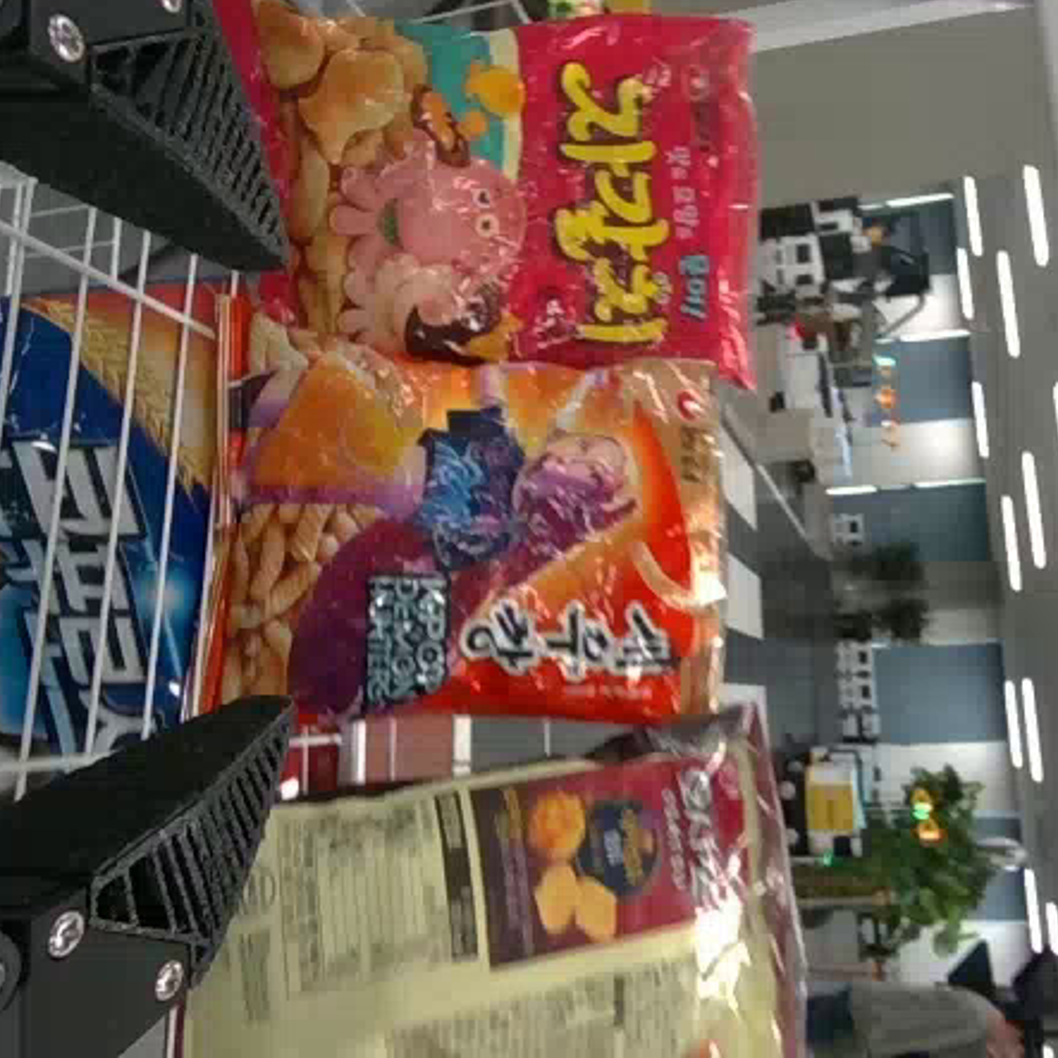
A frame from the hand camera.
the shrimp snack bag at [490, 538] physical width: 0.19 m.
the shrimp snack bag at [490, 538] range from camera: 0.36 m.
